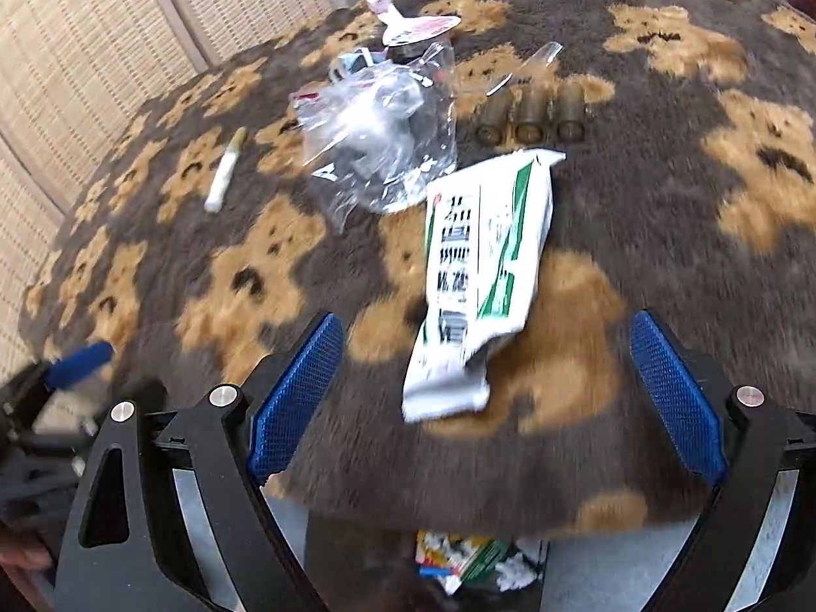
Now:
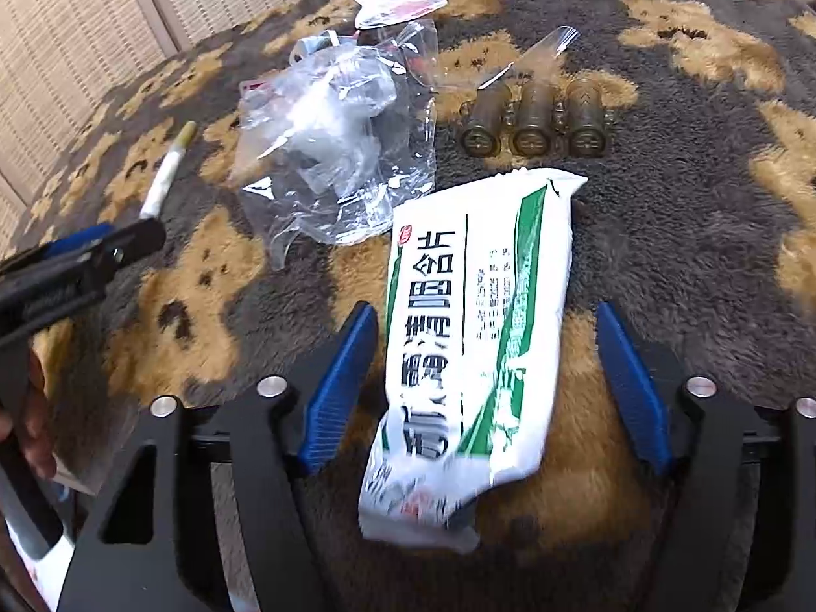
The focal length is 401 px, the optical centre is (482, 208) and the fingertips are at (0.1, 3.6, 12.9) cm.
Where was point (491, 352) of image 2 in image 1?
[495, 262]
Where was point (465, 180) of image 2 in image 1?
[478, 161]
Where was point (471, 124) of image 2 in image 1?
[483, 121]
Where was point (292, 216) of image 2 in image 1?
[350, 193]
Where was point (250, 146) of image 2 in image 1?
[312, 144]
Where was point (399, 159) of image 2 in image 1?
[429, 149]
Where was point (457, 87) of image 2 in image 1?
[471, 93]
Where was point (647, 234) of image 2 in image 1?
[613, 195]
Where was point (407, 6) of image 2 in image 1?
[426, 24]
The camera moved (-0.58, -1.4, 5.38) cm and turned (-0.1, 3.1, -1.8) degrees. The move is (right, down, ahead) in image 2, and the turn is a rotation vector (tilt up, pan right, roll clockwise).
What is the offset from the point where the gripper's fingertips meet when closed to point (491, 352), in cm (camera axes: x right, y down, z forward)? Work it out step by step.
Same point in image 1: (495, 262)
Lens distortion: small
Without the rotation = (495, 262) rotated by (0.1, -3.1, 1.8) degrees = (472, 261)
Parallax in y = 261 - 352 = -91 px
Pixels from centre = 261 - 208 = 53 px
Depth = (focal length · move down - pixels from centre · move ahead) / parallax = (401 · (-1.4) - 53 · 5.38) / (-91) = (-561.4 - 285.14) / (-91) = -846.54 / (-91) = 9.3 cm
Right of the camera ≈ 0.2 cm
Down from the camera ≈ 3.5 cm
From the fingertips = (right, down, depth) - fingertips = (0.2, 3.5, 9.3) - (0.1, 3.6, 12.9) = (0.1, -0.1, -3.6) cm
Would closing now pinch that exact spot? maybe
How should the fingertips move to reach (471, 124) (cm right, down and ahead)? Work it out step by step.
Same point in image 1: (483, 121)
Lens distortion: small
Without the rotation = (483, 121) rotated by (0.1, -3.1, 1.8) degrees = (464, 120)
Parallax in x = 464 - 471 = -7 px, too small to triangulate
Depth by eye ≈ 17.2 cm
Right of the camera = (x - centre x) · depth / focal length = (471 - 482) · 17.2 / 401 = -0.5 cm
Down from the camera = (y - centre y) · depth / focal length = (124 - 208) · 17.2 / 401 = -3.6 cm
From the fingertips = (right, down, depth) - fingertips = (-0.5, -3.6, 17.2) - (0.1, 3.6, 12.9) = (-0.6, -7.2, 4.3) cm
Would closing now pinch that exact spot? no
